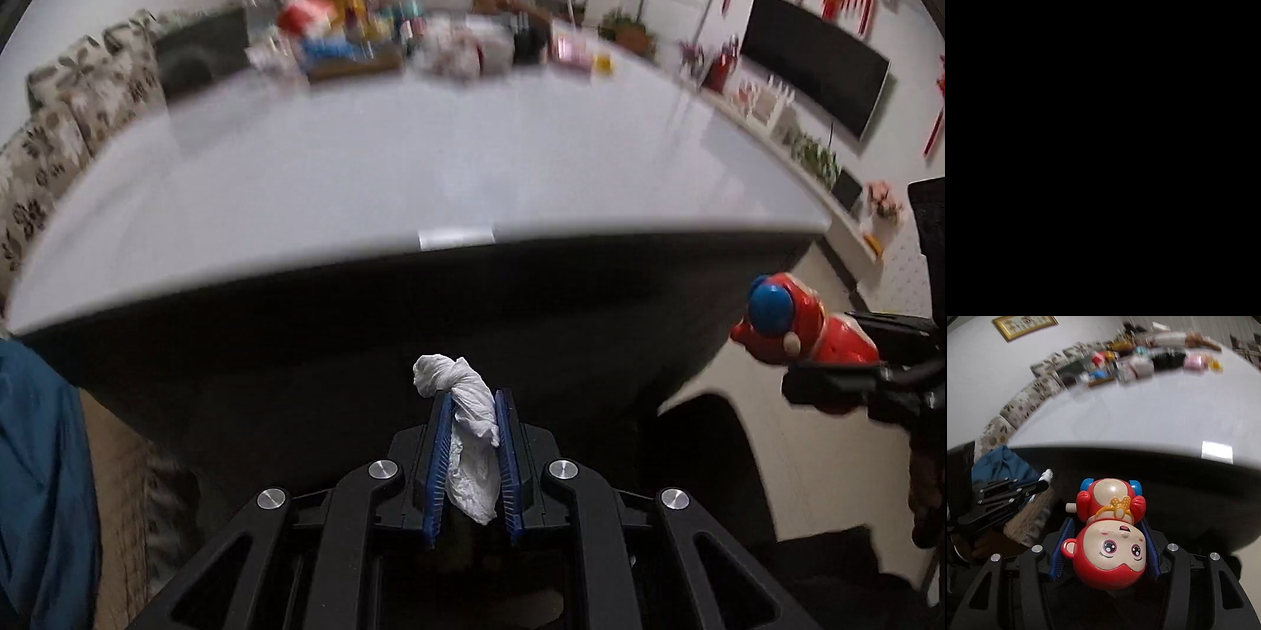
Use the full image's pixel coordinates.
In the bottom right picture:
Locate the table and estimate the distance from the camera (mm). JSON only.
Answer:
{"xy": [1152, 417], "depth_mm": 182}

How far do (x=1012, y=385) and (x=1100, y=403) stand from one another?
1705 mm

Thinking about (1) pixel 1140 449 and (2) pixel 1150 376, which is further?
(2) pixel 1150 376

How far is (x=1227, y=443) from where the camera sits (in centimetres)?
11.3

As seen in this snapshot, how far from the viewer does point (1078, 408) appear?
1.022ft

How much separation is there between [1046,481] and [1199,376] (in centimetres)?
35.9

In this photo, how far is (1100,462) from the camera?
0.766ft

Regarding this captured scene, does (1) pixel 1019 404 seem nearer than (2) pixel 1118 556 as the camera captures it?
No

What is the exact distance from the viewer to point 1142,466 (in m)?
0.190

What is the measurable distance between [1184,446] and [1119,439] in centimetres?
7.9

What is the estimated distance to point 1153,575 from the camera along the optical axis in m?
0.061

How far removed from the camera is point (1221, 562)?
51 mm

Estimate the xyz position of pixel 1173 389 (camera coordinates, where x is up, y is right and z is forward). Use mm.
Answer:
(150, 122, 211)

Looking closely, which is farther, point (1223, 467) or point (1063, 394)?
point (1063, 394)

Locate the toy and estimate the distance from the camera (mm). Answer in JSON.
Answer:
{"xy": [1108, 534], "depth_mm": 74}

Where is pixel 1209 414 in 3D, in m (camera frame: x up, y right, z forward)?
(0.079, 0.135, 0.145)

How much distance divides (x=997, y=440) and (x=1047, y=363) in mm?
1216

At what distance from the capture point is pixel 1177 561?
0.193ft

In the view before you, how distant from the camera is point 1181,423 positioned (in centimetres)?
15.5

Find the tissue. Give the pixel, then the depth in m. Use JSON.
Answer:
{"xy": [1047, 474], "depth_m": 0.223}
